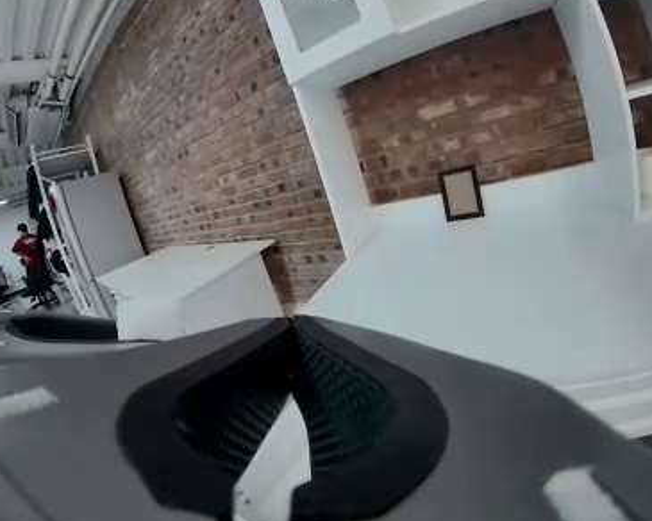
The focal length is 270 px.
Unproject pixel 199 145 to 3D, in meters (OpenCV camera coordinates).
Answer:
(-0.684, -0.597, 1.245)

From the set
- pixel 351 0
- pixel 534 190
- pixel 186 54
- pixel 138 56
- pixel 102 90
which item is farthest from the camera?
pixel 102 90

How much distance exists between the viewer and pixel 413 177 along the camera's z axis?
0.85 meters

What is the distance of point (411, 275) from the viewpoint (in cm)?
59.1

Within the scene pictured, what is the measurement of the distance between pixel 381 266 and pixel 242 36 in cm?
107.2

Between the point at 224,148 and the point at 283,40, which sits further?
the point at 224,148

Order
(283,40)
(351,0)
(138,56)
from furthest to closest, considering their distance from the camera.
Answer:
(138,56)
(283,40)
(351,0)

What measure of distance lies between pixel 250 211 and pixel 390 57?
94.8 centimetres

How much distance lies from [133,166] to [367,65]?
198.6 centimetres

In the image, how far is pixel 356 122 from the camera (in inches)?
32.94

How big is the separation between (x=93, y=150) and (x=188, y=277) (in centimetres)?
233.2

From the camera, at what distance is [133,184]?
1802 mm

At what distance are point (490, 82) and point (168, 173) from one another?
175.1 cm

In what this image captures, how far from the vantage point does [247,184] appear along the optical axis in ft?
3.98

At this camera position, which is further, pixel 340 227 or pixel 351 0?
pixel 340 227

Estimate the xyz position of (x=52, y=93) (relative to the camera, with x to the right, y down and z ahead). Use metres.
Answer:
(-2.593, -1.391, 1.420)

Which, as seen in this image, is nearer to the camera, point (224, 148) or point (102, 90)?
point (224, 148)

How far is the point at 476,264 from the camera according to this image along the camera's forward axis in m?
0.54

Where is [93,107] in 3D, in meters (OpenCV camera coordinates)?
(-2.215, -1.318, 1.695)

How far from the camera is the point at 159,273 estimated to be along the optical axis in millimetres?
1227

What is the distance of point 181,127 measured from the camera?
1250 mm

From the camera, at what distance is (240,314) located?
43.94 inches

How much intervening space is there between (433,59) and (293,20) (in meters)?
0.44
